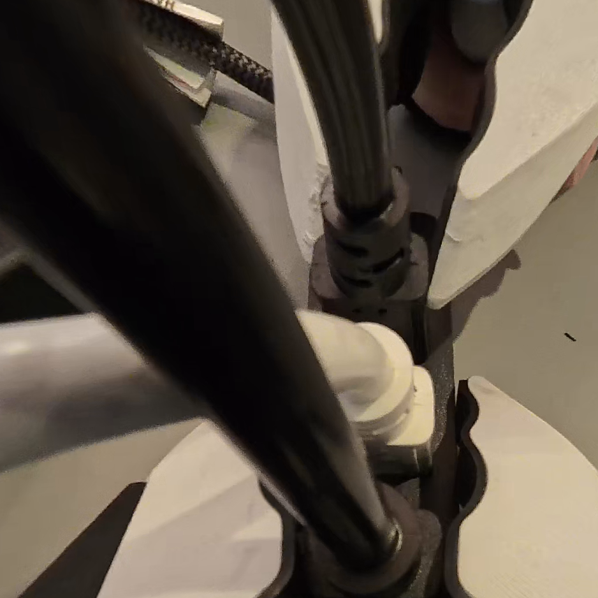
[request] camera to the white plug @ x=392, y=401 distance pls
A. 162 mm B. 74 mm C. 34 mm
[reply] B
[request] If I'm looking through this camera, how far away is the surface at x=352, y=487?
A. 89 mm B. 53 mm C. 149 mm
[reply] B
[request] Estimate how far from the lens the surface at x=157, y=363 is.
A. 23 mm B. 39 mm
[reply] B
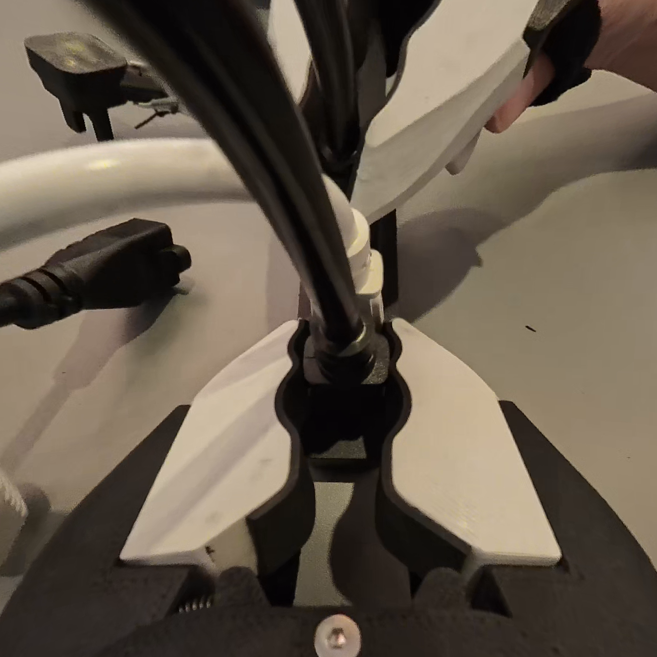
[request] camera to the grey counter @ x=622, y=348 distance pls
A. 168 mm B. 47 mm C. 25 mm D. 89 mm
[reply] A
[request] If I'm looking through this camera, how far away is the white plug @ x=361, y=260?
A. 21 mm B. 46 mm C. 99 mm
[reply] C
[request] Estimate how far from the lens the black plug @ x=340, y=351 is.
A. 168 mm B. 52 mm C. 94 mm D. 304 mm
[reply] C
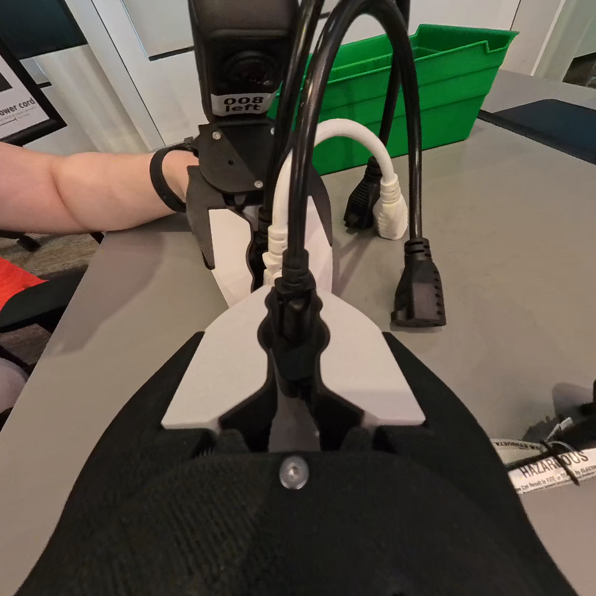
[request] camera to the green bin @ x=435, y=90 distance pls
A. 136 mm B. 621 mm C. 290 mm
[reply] C
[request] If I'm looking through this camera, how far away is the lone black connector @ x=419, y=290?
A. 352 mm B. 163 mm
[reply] B
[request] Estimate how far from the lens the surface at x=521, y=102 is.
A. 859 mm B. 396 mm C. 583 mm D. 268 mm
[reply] B
